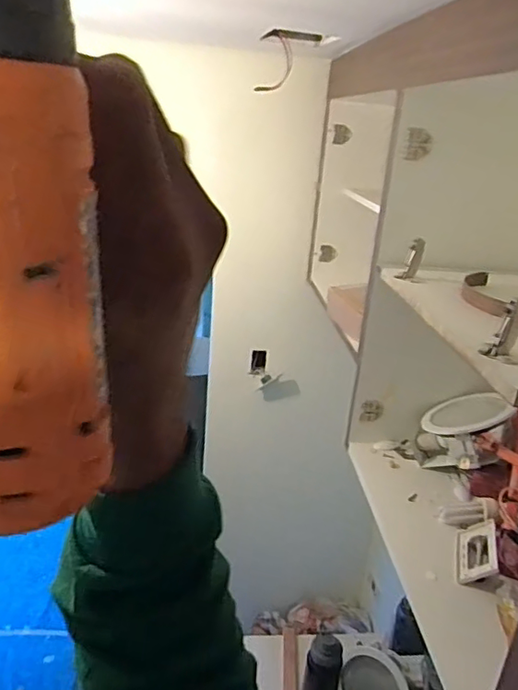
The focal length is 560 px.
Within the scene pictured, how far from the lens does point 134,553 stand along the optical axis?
0.851 feet

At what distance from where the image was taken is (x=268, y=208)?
1788 mm

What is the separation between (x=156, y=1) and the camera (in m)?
1.295

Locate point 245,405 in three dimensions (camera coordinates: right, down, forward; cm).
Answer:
(-6.0, 28.6, 259.5)

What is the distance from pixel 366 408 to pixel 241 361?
127.2 cm

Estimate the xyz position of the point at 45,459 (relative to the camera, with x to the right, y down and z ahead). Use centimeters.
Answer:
(-5.3, 2.9, 14.0)

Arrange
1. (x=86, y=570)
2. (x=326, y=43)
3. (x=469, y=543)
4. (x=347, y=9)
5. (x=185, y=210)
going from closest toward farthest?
1. (x=185, y=210)
2. (x=86, y=570)
3. (x=469, y=543)
4. (x=347, y=9)
5. (x=326, y=43)

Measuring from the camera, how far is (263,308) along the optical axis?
2.087m

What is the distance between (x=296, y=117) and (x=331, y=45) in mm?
276

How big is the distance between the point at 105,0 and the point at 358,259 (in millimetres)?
915

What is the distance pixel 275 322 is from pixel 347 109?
2.702ft

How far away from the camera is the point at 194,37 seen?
1367mm

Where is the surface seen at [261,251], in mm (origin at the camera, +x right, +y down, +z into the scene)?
(10, -321, 1915)

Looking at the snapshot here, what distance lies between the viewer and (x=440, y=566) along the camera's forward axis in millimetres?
880

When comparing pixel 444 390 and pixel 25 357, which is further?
pixel 444 390

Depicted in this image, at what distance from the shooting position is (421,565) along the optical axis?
2.884 ft

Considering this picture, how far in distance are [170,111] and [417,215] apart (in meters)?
0.823

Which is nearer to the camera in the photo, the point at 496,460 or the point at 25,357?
the point at 25,357

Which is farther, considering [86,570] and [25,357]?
[86,570]

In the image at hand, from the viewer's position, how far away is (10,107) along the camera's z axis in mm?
105

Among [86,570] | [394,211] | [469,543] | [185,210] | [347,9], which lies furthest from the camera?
[347,9]

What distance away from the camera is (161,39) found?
4.514 feet

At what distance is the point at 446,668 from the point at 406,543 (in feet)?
0.733
